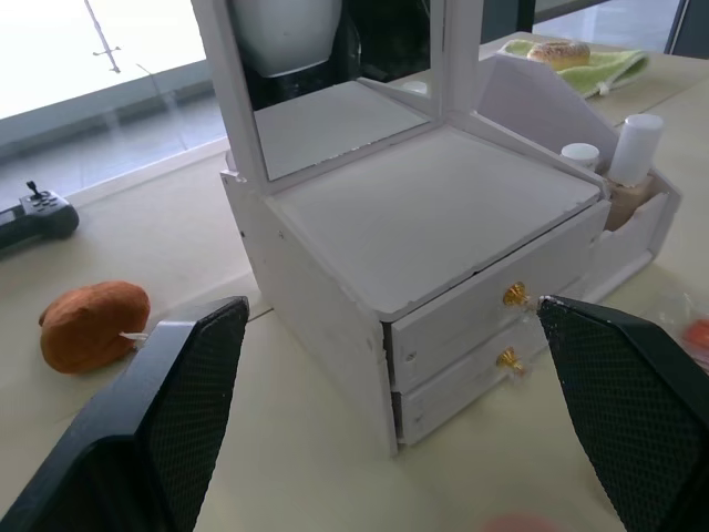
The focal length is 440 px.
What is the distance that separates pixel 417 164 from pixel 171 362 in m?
0.239

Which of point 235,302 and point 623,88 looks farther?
point 623,88

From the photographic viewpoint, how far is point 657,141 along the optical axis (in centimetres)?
30.1

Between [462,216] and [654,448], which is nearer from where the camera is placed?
[654,448]

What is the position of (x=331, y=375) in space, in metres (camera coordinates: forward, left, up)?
(0.295, 0.015, -0.075)

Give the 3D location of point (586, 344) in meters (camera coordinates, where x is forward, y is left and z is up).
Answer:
(0.084, -0.045, -0.015)

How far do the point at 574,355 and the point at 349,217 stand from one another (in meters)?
0.169

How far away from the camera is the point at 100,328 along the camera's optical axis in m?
0.323

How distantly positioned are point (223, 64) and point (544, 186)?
187 millimetres

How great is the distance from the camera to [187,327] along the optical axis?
0.250 ft

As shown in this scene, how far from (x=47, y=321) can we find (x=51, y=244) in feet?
0.709

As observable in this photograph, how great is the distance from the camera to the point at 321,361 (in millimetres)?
304

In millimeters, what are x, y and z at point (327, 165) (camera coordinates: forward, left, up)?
(284, 18, 64)

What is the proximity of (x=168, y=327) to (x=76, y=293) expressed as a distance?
339 millimetres

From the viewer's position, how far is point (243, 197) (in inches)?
11.38

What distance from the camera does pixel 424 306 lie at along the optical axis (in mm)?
195

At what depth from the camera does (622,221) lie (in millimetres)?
330

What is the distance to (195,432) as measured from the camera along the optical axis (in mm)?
71

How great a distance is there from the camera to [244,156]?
0.254 m

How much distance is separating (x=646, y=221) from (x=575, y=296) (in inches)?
3.80

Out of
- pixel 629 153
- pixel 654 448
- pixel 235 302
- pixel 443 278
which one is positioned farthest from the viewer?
pixel 629 153

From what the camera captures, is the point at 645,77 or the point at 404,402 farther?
the point at 645,77

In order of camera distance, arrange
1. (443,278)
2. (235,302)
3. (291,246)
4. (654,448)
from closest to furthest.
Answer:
1. (654,448)
2. (235,302)
3. (443,278)
4. (291,246)
